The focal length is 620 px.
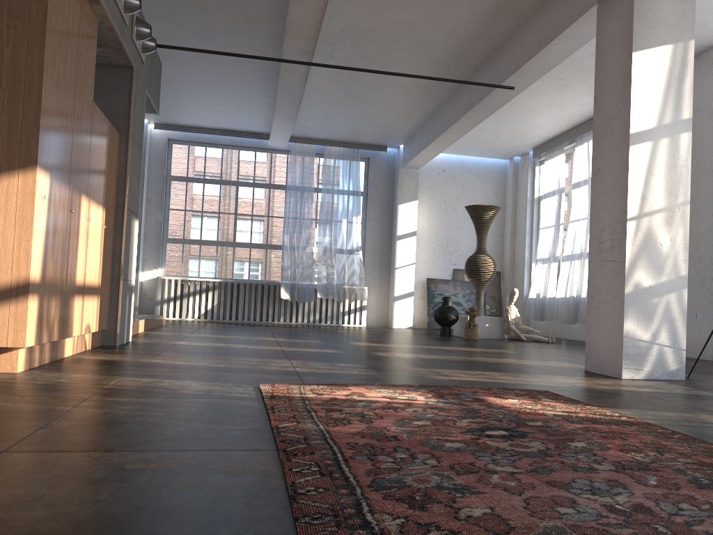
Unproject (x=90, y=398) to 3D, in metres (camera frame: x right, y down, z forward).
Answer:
(-1.42, 0.57, 3.00)

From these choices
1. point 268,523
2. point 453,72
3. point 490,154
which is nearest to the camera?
point 268,523

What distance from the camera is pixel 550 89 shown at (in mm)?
9612

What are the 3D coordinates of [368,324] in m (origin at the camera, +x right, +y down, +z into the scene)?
(-0.31, 0.97, 13.64)

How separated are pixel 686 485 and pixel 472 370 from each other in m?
3.20

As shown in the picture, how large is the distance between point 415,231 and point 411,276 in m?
1.00

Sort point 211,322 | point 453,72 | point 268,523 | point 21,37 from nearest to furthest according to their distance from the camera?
point 268,523 → point 21,37 → point 453,72 → point 211,322

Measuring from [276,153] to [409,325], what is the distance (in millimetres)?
4694

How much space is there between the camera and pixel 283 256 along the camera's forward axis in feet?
42.5

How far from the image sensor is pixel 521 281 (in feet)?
44.6

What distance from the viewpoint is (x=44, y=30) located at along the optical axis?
12.4 ft

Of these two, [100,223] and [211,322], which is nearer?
[100,223]

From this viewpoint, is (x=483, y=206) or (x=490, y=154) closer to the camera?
(x=483, y=206)

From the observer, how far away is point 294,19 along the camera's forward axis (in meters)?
6.56

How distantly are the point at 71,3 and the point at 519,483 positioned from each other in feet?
14.2

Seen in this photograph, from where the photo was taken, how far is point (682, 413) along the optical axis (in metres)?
3.36

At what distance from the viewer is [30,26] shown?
3.78m

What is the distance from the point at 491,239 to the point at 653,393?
10307 millimetres

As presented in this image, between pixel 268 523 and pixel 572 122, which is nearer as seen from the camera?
pixel 268 523

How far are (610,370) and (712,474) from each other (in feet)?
10.6

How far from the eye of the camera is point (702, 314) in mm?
7784

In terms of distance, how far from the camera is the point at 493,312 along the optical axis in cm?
1409

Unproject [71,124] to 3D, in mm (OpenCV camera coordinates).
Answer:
(-2226, -1119, 4406)
